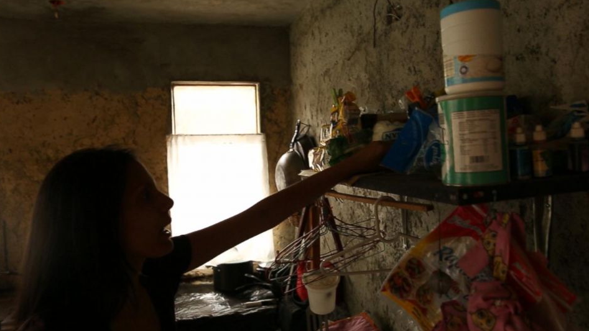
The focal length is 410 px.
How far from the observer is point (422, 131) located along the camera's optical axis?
0.82 meters

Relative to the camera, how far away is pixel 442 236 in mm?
757

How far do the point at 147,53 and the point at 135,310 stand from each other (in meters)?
2.16

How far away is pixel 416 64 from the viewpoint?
1331 millimetres

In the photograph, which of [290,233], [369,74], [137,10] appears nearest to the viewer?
[369,74]

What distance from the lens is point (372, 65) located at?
1.65 metres

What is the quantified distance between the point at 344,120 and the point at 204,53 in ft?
6.56

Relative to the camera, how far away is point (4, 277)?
8.54 ft

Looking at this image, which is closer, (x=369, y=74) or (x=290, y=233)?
(x=369, y=74)

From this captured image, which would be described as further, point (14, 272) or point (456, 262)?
point (14, 272)

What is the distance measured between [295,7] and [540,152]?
2.20 meters

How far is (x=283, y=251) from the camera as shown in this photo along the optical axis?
62.9 inches

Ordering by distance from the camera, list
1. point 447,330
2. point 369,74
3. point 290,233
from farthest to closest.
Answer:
point 290,233 > point 369,74 > point 447,330

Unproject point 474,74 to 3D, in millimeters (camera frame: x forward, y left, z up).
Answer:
(589, -260, 131)

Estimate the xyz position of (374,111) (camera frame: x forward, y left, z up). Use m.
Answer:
(1.64, -0.32, 0.22)

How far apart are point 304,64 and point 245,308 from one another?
1.53 m

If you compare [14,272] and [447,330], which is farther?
[14,272]

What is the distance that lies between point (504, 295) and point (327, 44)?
1.77 meters

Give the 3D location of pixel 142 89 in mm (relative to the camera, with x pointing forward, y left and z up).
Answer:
(2778, 1042, 525)

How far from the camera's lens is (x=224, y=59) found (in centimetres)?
290

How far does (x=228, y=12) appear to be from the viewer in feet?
8.73

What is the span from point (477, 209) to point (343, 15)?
1420 mm

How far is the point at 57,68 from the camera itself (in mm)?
2650
